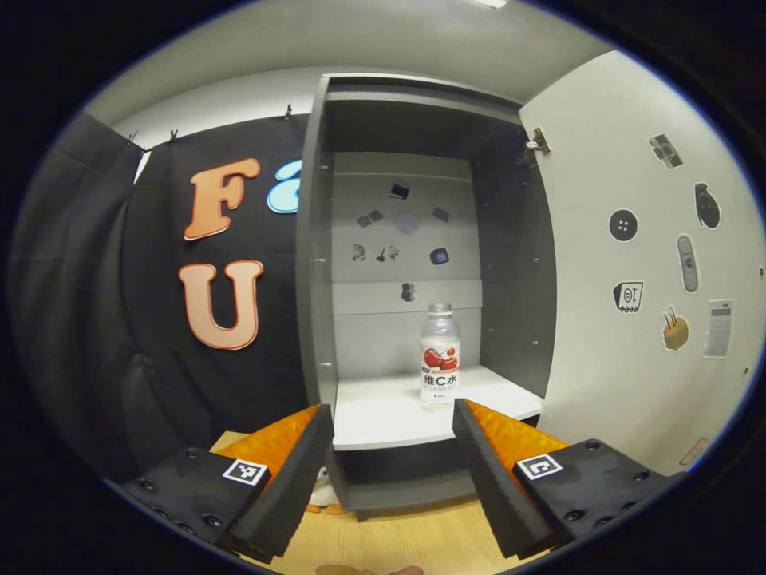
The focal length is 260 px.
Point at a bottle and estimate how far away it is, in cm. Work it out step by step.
Pixel: (440, 332)
Opposite edges: (420, 357), (459, 357)
Size in pixels = 459 - 420 = 39 px
True size: about 6.0 cm
Distance = focal length * true size / size in pixels = 260 * 6.0 / 39 = 40.0 cm
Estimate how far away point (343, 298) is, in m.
0.549
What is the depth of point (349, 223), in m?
0.559
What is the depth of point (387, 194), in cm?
57.4
